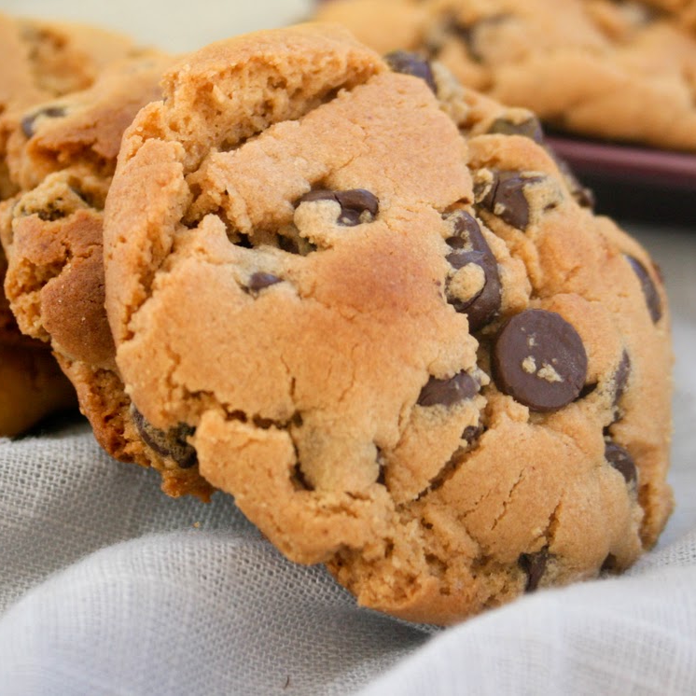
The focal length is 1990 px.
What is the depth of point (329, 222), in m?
0.231
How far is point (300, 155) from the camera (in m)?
0.238
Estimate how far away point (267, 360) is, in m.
0.220
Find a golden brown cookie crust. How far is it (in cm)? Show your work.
Position in the image: (386, 325)
Edge pixels: (149, 105), (628, 562)
Apparent size = √((628 - 149)² + (562 - 105)²) = 662 px
True size ≈ 7.6 cm
Depth = focal length · true size / apparent size = 1990 · 7.6 / 662 = 22.8 cm
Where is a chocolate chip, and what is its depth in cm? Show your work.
Position in the image: (488, 268)
Edge pixels: (463, 210), (481, 325)
Apparent size = √((481 - 463)² + (325 - 210)²) = 116 px
True size ≈ 1.4 cm
Depth = focal length · true size / apparent size = 1990 · 1.4 / 116 = 24.0 cm
